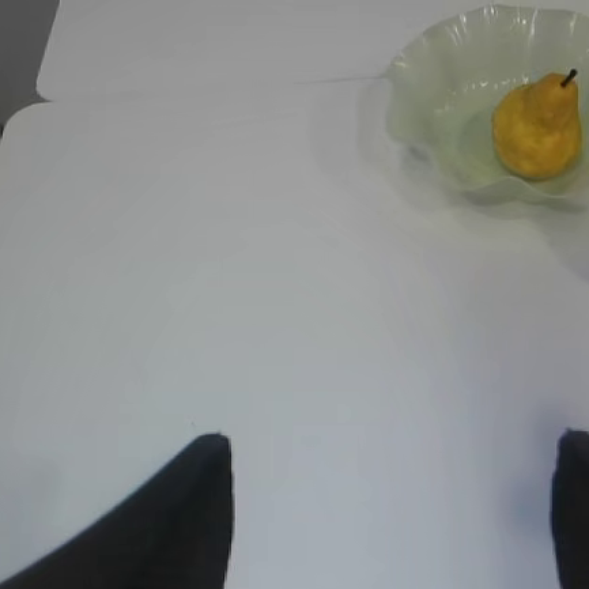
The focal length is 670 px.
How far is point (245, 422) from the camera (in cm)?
43.6
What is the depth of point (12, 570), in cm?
39.3
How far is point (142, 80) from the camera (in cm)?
62.8
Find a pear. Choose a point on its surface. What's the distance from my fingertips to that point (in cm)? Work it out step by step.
Where the fingertips would meet: pixel (392, 480), depth ≈ 12.0 cm
Pear: pixel (535, 121), depth ≈ 49.3 cm
Ahead = object depth − fingertip depth = 49.3 − 12.0 = 37.3 cm
Right of the fingertips ≈ 11.2 cm
Down from the fingertips ≈ -16.6 cm
Total distance = √(ahead² + right² + down²) = √(37.3² + 11.2² + (-16.6)²) = 42.3 cm
